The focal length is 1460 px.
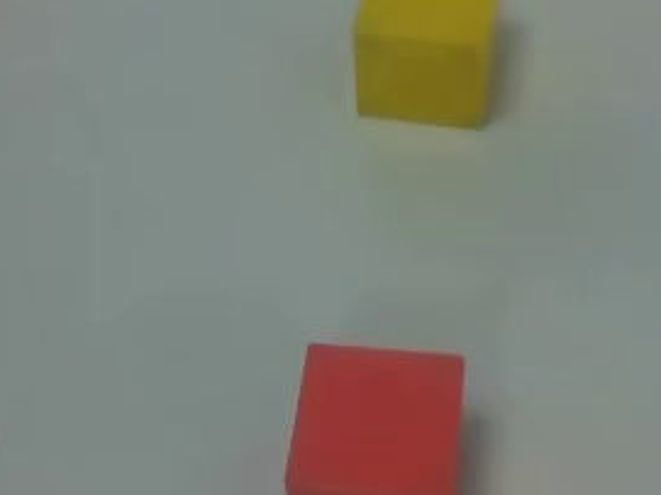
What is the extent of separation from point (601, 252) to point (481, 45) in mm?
71

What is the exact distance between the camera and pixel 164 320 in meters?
0.43

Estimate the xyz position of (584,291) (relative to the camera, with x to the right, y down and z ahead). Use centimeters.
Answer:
(7.3, 1.3, 42.6)

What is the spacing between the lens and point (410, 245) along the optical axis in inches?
17.28

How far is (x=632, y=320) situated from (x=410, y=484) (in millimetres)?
101

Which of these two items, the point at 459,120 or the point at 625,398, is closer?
the point at 625,398

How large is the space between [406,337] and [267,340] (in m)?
0.04

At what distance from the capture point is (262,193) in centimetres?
45.4

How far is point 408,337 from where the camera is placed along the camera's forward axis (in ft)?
1.37

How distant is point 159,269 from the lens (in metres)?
0.44

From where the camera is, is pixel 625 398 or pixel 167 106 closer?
pixel 625 398

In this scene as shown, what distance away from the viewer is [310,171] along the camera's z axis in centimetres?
45.9

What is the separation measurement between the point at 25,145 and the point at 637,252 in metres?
0.20

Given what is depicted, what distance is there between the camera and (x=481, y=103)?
17.95 inches

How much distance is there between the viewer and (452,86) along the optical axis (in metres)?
0.45

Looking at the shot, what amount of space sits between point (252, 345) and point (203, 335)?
0.01 m

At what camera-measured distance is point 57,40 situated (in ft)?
1.64

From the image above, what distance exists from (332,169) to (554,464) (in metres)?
0.12

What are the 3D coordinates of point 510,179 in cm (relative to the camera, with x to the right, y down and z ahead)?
(5.6, -2.1, 45.3)

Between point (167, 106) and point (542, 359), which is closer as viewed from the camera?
point (542, 359)

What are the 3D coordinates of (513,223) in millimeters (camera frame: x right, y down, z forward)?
(55, -7, 442)
